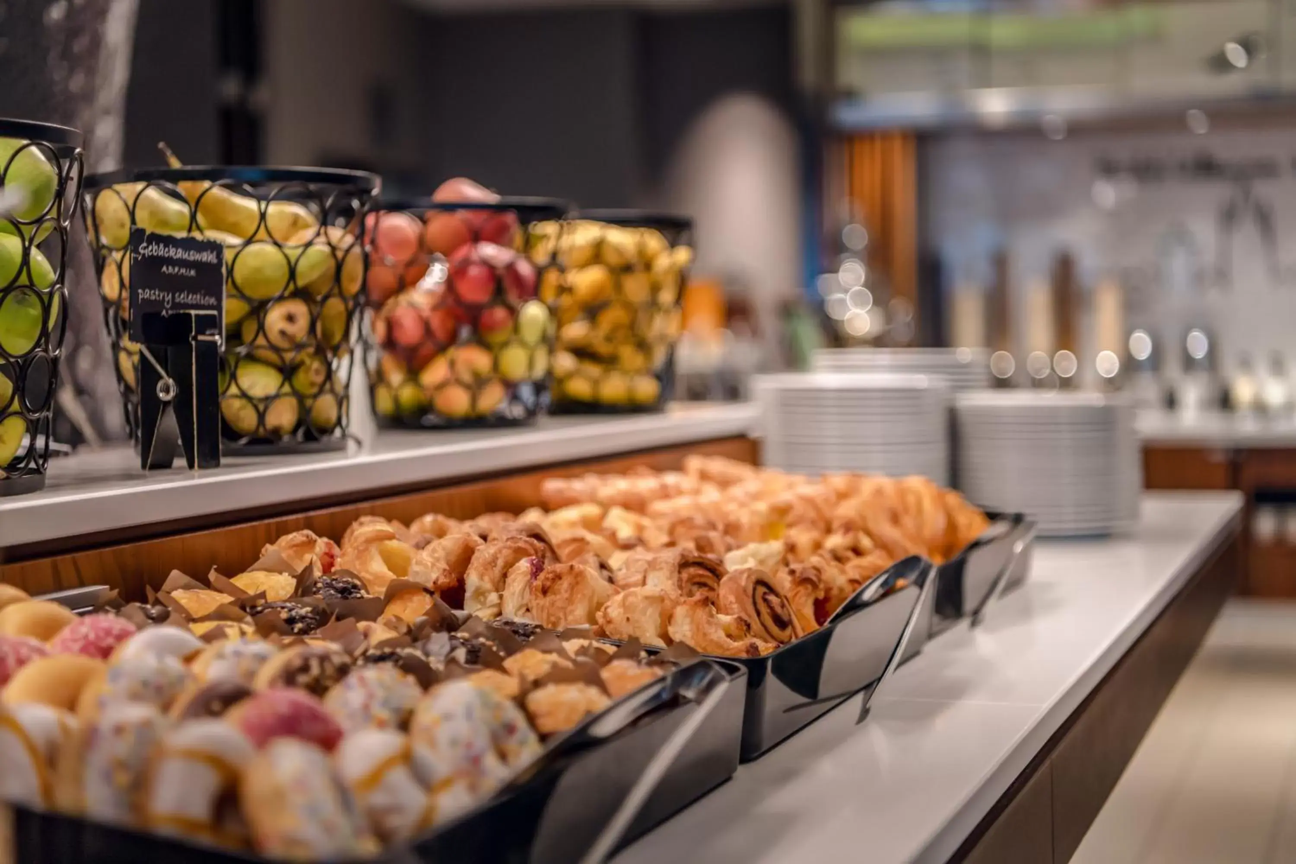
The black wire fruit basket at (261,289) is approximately 0.3m in width.
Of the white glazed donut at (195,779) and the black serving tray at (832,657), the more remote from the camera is the black serving tray.
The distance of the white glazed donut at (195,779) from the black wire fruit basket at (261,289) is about 0.8m.
